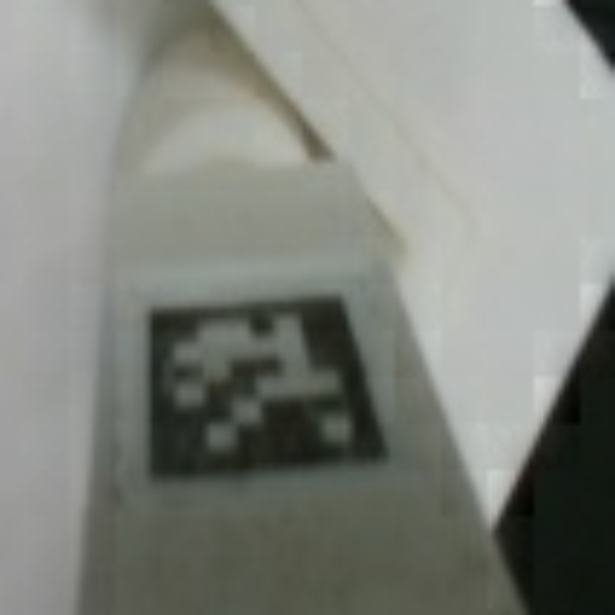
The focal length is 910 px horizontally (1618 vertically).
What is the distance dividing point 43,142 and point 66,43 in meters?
0.01

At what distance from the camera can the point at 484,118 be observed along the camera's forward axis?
13.1 cm

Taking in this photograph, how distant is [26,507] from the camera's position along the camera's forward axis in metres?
0.16

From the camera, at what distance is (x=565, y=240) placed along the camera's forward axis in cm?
13.6

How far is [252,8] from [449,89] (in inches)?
1.11

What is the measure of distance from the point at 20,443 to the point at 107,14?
46 millimetres

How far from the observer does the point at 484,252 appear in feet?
0.44

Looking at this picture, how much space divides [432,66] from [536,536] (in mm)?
73

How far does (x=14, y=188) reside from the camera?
149 mm

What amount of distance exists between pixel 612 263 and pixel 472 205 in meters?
0.02

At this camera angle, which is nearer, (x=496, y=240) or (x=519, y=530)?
(x=496, y=240)

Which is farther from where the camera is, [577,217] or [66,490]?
[66,490]

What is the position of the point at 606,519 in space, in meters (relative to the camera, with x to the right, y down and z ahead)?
(0.057, 0.023, 0.182)

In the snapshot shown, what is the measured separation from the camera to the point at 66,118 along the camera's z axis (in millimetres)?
148

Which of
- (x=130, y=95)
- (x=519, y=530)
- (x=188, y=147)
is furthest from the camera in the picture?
(x=519, y=530)

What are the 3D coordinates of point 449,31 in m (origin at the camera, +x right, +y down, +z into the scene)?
(0.019, -0.021, 0.127)

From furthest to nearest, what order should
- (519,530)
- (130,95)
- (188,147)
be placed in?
(519,530) > (130,95) > (188,147)

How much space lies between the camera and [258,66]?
0.13m

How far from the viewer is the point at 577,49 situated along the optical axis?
5.15 inches

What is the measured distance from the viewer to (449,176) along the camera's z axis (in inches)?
5.18

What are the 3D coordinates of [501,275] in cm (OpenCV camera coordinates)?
(2.8, -0.3, 13.6)
